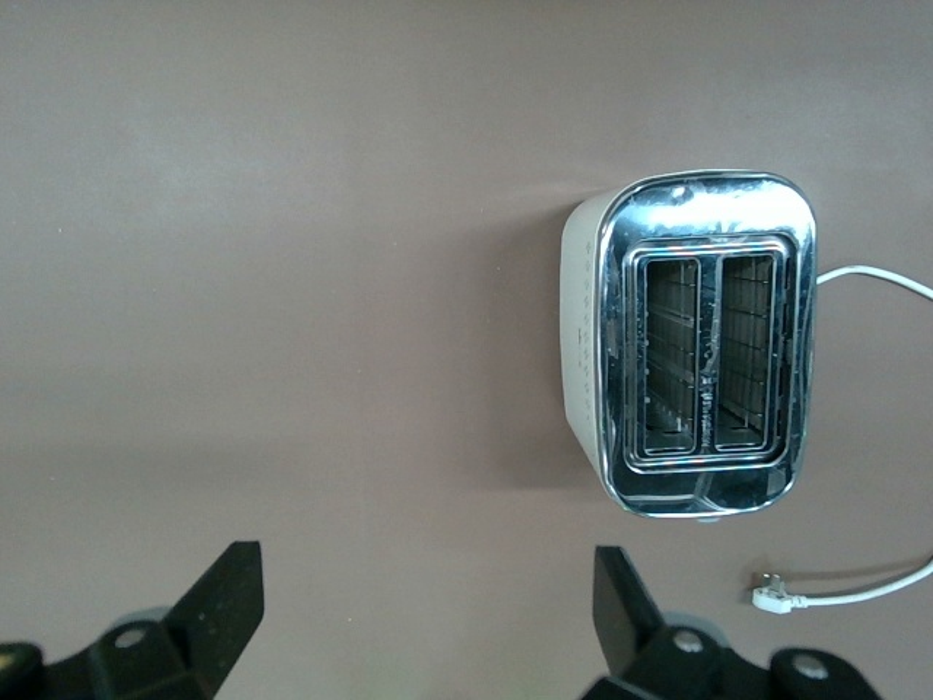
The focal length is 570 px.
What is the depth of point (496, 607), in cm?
62.8
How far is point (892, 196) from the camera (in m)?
0.551
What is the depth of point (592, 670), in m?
0.645
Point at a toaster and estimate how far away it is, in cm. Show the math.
Pixel: (688, 269)
Opposite edges: (688, 172), (688, 516)
Apparent span = 516 - 172 = 344 px
Real span ≈ 24.6 cm
Depth = focal length · real span / apparent span = 570 · 24.6 / 344 = 40.8 cm
